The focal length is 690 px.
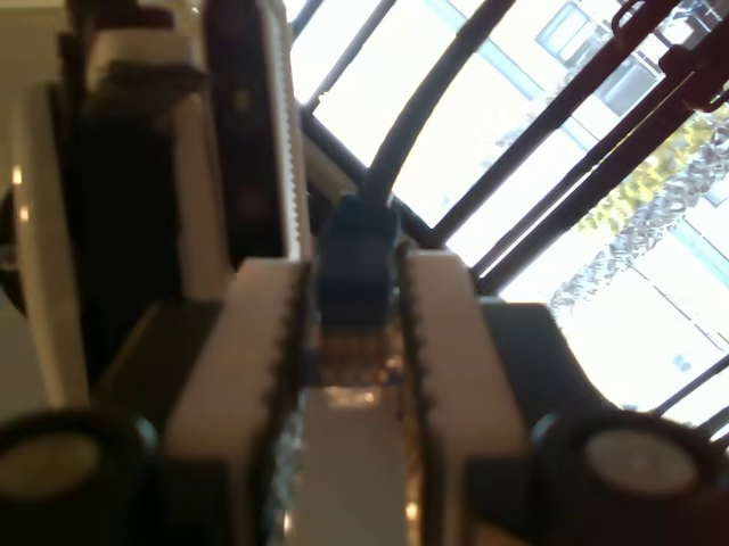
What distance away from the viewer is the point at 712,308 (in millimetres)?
2960

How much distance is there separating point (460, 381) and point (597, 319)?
3.140m

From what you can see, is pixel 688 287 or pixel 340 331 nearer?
pixel 340 331

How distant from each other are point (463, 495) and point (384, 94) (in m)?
3.132

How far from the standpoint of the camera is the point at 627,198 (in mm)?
2946

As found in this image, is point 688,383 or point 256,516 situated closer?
point 256,516

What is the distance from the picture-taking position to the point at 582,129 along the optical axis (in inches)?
115.11

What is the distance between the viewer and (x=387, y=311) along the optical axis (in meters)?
0.111

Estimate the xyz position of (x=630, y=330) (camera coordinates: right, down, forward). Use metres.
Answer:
(1.166, 0.230, 3.031)

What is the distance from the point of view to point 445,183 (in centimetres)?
299.2

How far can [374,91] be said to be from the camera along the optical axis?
3.085 m

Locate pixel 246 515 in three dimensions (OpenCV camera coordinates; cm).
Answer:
(-1.1, 2.3, 6.8)

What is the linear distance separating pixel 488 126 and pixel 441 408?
2984mm

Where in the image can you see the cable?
(393,149)

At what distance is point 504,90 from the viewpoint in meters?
2.914

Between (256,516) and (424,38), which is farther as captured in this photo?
(424,38)

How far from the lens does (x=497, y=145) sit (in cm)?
294.3

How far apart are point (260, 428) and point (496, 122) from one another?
2.992m
